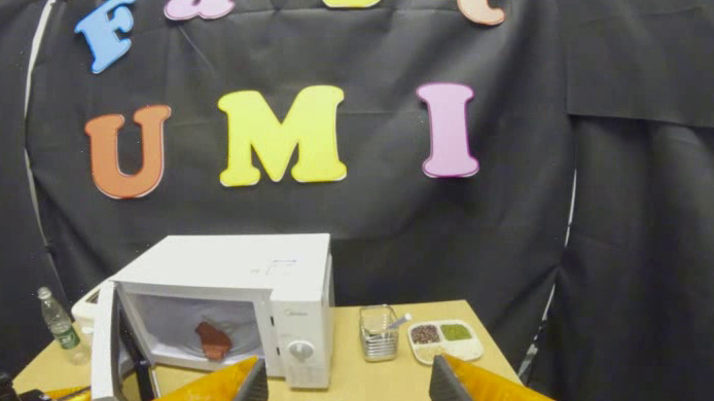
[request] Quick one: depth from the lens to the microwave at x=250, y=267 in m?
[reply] About 0.584 m
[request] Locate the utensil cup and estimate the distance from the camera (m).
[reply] x=379, y=334, 0.644 m
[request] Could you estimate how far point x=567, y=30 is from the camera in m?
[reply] About 0.794 m
